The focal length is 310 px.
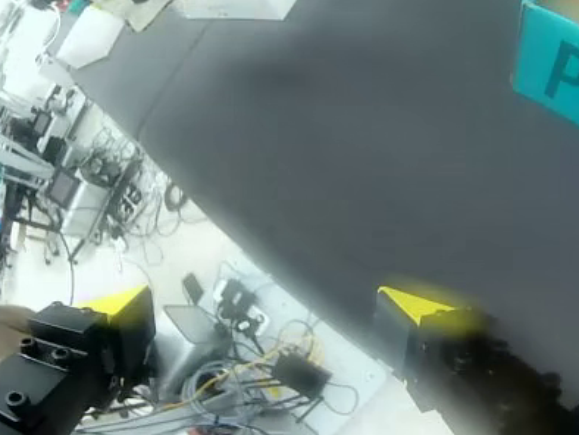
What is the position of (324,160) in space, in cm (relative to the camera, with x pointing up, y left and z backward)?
(7.9, -4.9, -43.2)

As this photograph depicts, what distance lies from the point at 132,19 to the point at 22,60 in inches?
165.91

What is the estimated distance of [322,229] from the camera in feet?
1.356

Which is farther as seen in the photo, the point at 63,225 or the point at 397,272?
the point at 63,225

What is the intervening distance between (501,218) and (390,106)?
215 millimetres

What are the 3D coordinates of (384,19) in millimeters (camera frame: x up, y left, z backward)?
(326, -167, -428)

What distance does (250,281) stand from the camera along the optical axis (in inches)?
47.18

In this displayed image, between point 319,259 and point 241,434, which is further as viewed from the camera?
point 241,434

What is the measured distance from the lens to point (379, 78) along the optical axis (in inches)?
16.31

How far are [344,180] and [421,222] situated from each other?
0.118 metres

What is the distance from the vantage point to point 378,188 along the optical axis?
38.8cm

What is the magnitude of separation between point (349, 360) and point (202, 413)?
1.751 feet

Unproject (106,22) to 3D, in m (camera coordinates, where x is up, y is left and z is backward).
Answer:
(0.769, 0.736, -0.907)

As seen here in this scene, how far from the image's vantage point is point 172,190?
1.683 meters

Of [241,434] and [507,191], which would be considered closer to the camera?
[507,191]

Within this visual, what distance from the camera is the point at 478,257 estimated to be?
0.314 m

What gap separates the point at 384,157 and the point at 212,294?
3.500ft

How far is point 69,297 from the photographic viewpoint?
2100 millimetres

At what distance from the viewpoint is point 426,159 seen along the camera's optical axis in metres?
0.364

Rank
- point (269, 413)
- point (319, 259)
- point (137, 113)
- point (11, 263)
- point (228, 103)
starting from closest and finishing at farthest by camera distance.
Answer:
1. point (319, 259)
2. point (228, 103)
3. point (137, 113)
4. point (269, 413)
5. point (11, 263)

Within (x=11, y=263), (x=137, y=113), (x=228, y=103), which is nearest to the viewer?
(x=228, y=103)

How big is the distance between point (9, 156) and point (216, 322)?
1796mm

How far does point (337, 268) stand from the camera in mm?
394
